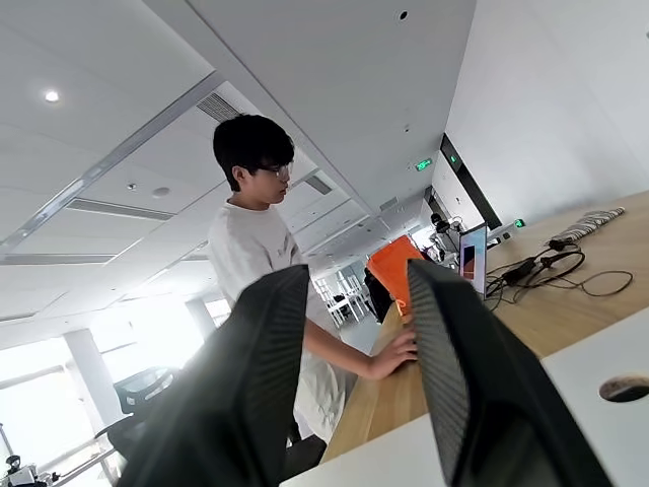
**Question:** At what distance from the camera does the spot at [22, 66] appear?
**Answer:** 112.7 cm.

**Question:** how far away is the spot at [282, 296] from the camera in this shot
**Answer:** 7.8 cm.

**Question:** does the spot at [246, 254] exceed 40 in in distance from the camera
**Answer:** No.

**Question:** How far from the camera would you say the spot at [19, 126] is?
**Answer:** 131.5 cm.

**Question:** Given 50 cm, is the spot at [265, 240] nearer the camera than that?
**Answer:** No.

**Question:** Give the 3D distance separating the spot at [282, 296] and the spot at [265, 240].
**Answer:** 85.4 cm.

